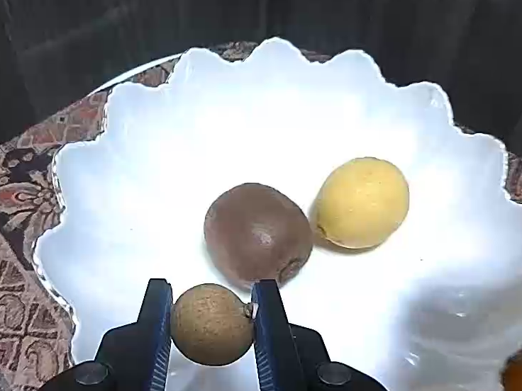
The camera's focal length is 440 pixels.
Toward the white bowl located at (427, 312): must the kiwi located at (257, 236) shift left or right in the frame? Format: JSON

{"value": "right"}

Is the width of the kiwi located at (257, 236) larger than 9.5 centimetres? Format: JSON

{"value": false}

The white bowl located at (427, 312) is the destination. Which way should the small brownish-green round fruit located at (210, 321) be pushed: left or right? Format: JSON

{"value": "right"}

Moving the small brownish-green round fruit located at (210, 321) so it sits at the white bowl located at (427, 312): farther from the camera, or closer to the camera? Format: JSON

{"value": "farther"}

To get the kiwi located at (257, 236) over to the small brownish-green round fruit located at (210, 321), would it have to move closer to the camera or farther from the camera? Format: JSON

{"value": "closer"}

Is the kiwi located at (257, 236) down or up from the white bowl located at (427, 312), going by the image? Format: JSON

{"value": "up"}

